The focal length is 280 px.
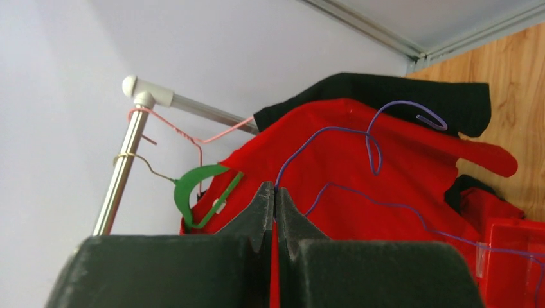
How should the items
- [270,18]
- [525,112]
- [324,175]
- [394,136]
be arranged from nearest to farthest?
1. [394,136]
2. [324,175]
3. [525,112]
4. [270,18]

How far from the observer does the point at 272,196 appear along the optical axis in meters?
0.123

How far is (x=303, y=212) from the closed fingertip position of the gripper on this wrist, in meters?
0.275

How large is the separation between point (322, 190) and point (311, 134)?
10.0 cm

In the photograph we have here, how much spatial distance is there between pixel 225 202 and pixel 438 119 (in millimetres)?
300

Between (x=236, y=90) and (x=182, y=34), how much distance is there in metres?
0.153

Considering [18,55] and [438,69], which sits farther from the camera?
[438,69]

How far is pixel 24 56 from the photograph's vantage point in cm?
46.1

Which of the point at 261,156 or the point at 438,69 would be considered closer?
the point at 261,156

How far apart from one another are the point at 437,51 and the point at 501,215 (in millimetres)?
440

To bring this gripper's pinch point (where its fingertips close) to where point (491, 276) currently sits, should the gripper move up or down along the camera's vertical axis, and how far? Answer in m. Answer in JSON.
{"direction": "down", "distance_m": 0.136}

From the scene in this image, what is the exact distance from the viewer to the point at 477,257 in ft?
1.205

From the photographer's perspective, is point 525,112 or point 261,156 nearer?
point 261,156

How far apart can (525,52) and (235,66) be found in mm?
523

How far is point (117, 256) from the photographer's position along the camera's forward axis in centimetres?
3.3

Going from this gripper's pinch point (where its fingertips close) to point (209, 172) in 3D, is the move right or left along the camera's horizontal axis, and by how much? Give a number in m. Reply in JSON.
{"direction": "left", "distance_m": 0.089}

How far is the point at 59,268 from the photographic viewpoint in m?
0.470

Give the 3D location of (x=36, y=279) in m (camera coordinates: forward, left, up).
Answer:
(0.459, 0.402, -0.205)

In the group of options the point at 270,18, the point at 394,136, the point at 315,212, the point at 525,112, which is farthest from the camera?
the point at 270,18

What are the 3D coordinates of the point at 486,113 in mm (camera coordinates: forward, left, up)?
(313, -239, 50)

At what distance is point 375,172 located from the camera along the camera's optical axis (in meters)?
0.369

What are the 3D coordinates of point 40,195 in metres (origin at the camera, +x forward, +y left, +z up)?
(0.464, 0.401, -0.065)

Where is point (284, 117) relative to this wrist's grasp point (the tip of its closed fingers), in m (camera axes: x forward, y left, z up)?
(0.173, -0.009, 0.065)

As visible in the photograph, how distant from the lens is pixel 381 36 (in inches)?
27.42

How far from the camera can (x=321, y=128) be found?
1.088 feet

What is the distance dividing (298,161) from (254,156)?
0.057 m

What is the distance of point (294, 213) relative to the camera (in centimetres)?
10.2
